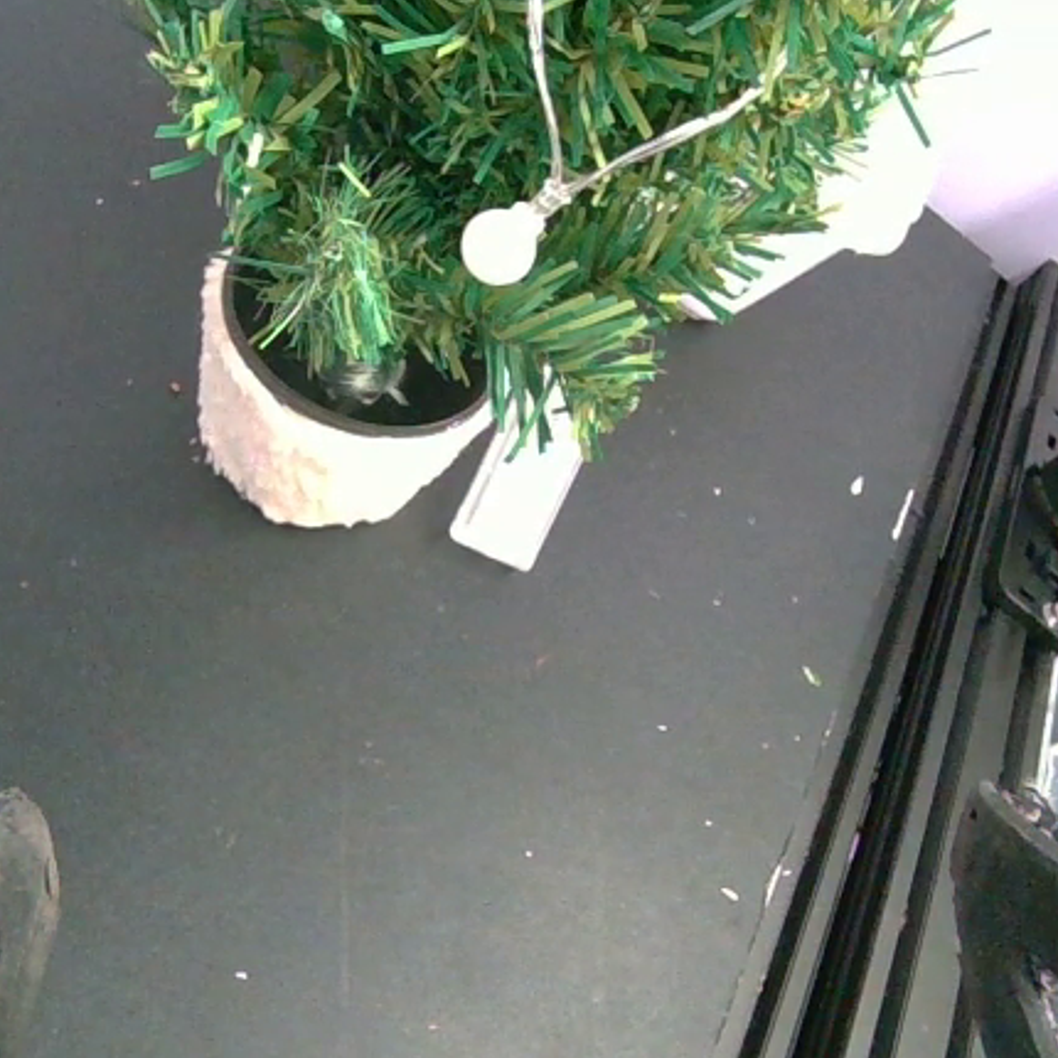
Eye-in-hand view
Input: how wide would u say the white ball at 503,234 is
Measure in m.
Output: 0.015 m
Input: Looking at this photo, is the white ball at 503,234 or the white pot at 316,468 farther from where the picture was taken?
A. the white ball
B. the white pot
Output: B
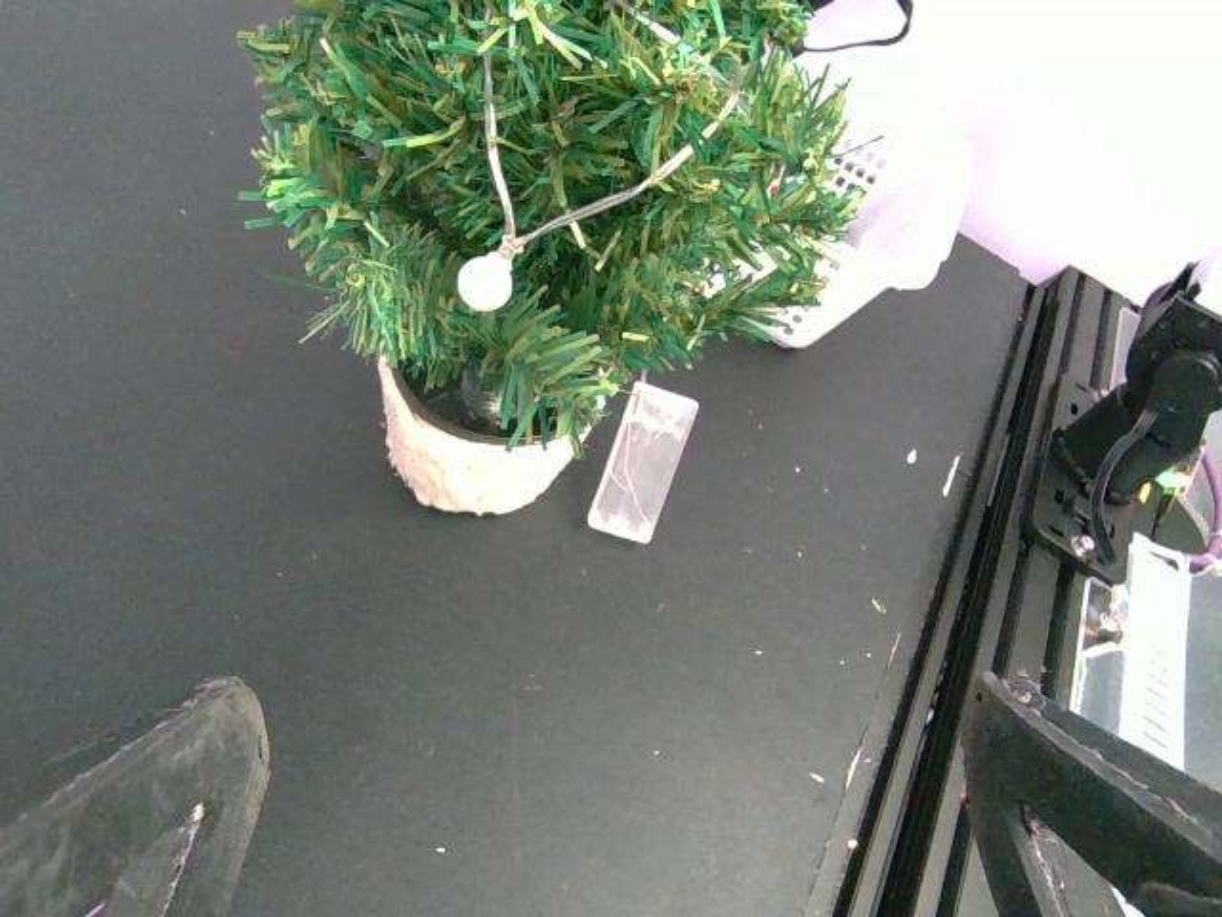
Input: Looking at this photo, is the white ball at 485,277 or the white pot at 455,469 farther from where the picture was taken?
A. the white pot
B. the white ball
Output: A
